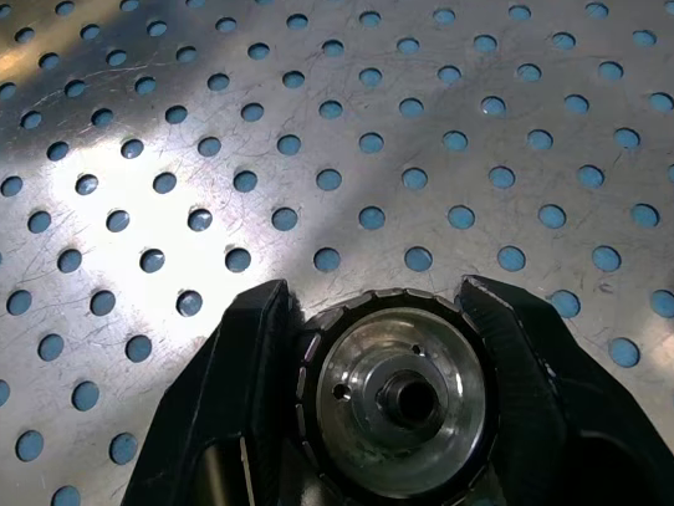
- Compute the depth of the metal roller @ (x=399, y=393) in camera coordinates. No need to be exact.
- Approximately 0.08 m.
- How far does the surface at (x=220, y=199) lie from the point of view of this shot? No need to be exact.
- Maybe 0.12 m.
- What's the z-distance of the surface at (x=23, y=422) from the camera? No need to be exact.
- About 0.10 m from the camera.
